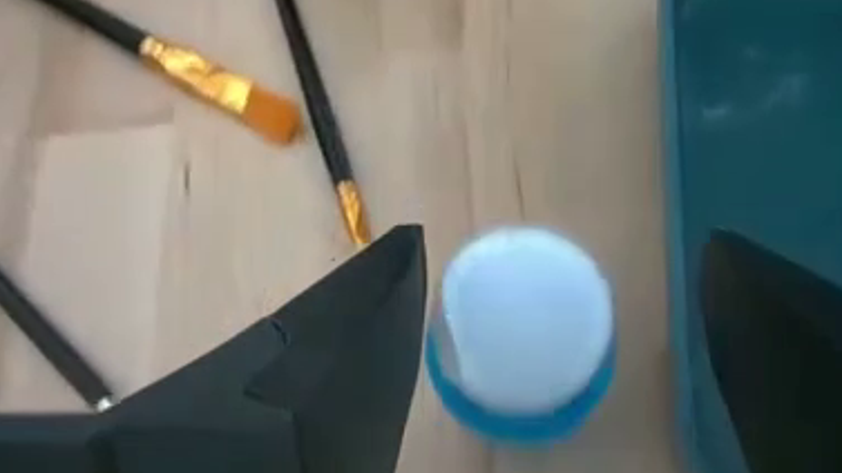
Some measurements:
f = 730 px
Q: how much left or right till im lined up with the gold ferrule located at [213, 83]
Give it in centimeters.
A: Approximately 10.4 centimeters to the left.
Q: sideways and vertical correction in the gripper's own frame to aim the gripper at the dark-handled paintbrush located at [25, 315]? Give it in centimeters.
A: Go 14.7 centimeters to the left and 5.0 centimeters down.
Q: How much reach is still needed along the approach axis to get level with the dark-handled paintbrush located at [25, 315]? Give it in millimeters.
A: Still 80 millimeters.
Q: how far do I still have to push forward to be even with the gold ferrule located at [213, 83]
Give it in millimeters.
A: The gold ferrule located at [213, 83]: 130 millimeters.
